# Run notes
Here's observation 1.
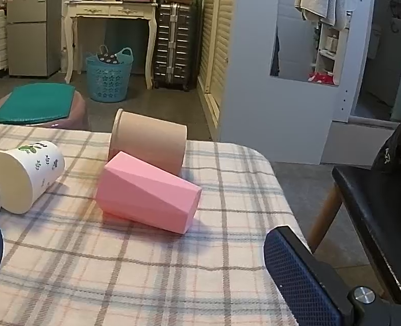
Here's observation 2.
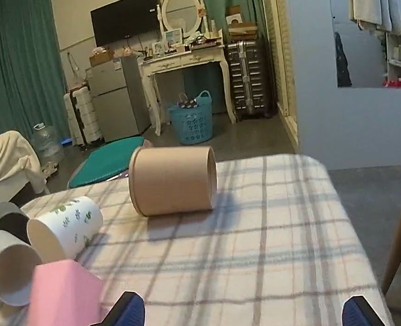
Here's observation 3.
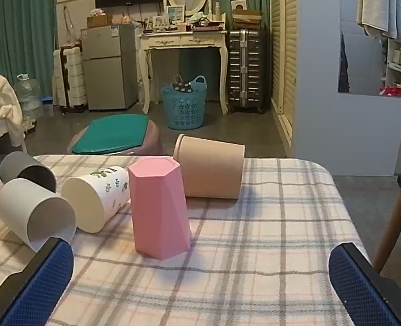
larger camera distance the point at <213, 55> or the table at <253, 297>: point at <213, 55>
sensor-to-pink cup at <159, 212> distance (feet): 1
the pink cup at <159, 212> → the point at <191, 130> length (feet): 7
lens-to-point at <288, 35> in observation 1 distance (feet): 5
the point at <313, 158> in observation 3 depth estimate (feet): 5
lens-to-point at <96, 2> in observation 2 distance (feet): 9
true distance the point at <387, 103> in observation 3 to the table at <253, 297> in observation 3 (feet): 5
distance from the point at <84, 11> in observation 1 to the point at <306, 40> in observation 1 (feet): 6
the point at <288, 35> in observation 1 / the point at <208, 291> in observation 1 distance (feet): 5
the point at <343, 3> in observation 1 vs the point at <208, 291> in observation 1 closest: point at <208, 291> in observation 1
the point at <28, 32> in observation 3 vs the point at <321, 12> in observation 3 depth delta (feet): 6
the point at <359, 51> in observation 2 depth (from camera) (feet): 4
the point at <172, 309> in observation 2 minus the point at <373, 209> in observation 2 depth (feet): -3
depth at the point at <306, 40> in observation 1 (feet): 5
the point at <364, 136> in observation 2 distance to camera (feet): 4
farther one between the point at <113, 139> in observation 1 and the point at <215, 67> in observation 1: point at <215, 67> in observation 1
